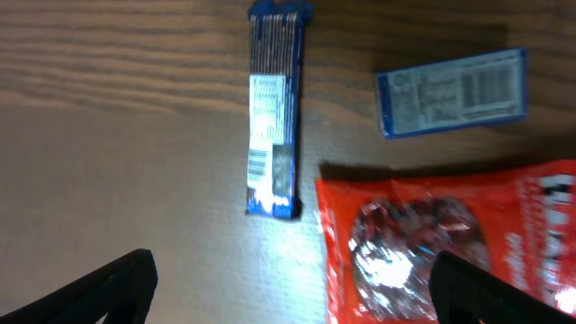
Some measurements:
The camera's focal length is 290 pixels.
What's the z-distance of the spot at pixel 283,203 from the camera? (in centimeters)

19.2 centimeters

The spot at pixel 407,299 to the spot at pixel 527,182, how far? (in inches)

3.8 inches

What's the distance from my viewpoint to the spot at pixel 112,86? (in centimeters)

21.1 centimeters

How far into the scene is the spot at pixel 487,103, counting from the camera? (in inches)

6.2 inches

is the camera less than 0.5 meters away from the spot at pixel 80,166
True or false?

True

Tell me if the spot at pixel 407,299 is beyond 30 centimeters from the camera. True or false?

False

